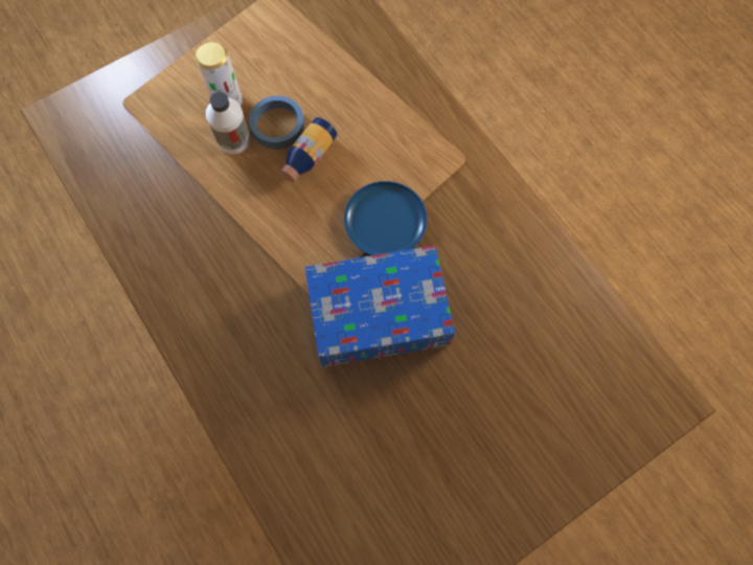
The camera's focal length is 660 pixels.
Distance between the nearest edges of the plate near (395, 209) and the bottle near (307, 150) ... 8.5 cm
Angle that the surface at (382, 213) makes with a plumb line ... 90°
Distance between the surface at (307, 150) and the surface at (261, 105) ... 13.8 cm
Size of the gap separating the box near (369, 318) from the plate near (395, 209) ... 1.5 cm
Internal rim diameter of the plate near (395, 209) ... 13.7 cm
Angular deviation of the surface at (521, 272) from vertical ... 90°
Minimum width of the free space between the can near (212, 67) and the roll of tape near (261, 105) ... 3.2 cm
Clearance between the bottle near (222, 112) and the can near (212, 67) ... 2.3 cm
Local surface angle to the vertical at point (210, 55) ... 90°
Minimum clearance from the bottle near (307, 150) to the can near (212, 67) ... 13.8 cm
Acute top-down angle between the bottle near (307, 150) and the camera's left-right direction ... 57°
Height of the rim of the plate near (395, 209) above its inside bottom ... 1.1 cm
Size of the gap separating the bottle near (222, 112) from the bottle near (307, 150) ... 8.0 cm
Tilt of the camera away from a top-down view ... 19°
